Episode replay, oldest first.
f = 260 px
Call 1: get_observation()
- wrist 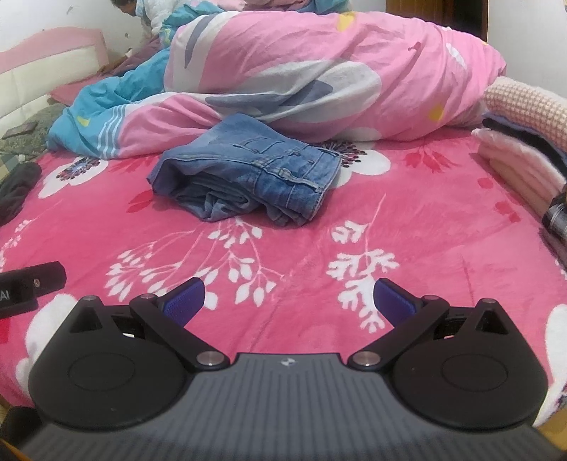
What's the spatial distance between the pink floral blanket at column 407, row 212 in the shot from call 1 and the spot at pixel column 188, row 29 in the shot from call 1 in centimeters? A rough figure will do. 57
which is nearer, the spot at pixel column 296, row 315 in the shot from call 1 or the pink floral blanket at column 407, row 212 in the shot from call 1 spot at pixel column 296, row 315 in the shot from call 1
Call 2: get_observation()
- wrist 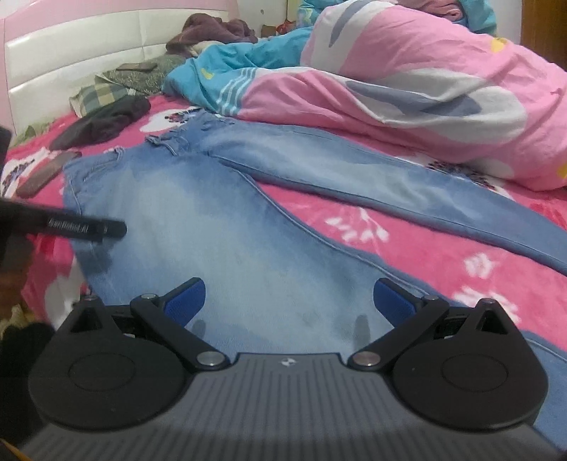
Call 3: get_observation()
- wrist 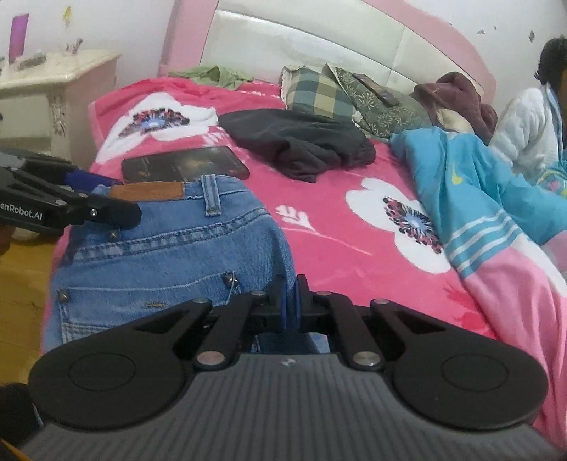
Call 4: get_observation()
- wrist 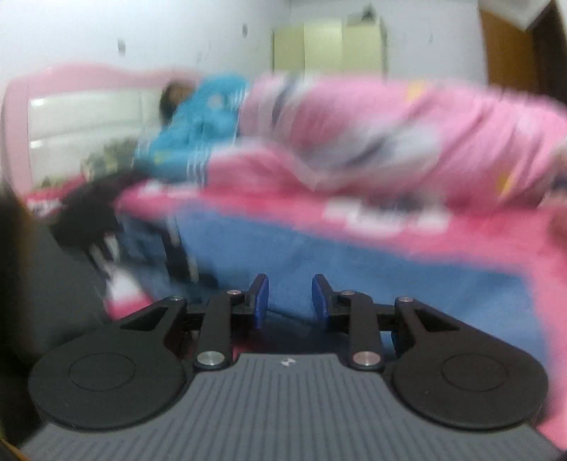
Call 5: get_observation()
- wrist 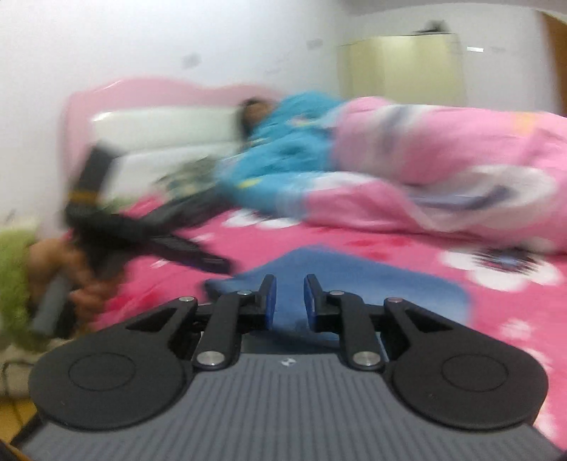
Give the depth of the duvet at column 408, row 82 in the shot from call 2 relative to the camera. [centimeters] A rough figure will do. 35
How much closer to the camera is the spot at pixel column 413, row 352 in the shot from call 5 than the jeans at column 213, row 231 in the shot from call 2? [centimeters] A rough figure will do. 19
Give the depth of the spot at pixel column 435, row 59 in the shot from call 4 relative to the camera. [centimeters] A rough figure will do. 195
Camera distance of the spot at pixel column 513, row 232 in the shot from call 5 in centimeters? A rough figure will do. 37
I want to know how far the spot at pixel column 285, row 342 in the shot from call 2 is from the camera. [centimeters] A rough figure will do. 16
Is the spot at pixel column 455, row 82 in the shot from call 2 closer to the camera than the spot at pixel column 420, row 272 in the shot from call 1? No.
